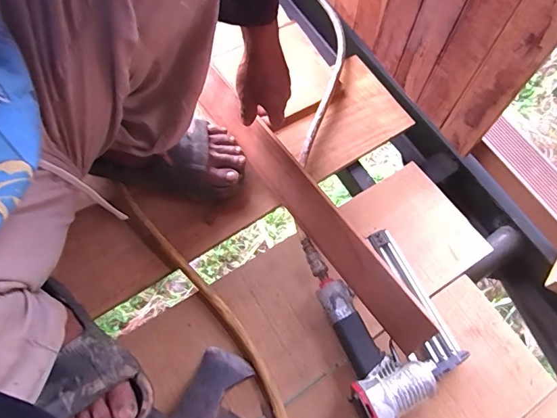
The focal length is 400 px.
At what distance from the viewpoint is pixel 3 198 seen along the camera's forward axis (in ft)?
0.897

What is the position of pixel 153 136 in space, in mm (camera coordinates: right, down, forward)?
(-160, -93, 531)

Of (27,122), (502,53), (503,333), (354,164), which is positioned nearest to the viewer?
(27,122)

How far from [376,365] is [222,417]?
0.203 meters

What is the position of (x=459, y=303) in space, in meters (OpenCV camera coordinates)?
(0.270, 0.141, 0.576)

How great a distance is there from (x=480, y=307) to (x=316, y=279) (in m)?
0.248

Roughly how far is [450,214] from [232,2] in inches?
17.75

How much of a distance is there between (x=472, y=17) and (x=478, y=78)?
0.277 ft

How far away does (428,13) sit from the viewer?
1.904 feet

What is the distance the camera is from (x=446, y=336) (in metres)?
0.527

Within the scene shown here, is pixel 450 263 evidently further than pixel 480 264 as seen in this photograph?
No

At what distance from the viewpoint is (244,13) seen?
42.5cm

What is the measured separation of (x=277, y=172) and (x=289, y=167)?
0.084 ft

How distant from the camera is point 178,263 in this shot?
1.945ft

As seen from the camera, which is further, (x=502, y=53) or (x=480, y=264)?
(x=480, y=264)

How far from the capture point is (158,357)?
0.565m

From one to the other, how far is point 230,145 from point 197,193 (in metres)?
0.092

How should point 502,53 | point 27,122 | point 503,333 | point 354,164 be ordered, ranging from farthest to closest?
point 354,164
point 503,333
point 502,53
point 27,122

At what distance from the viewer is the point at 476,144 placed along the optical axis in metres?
0.627

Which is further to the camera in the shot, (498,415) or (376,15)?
(376,15)

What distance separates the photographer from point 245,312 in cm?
57.8

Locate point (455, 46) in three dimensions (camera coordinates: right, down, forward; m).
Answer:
(0.260, -0.238, 0.566)

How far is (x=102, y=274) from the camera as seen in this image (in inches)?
24.15
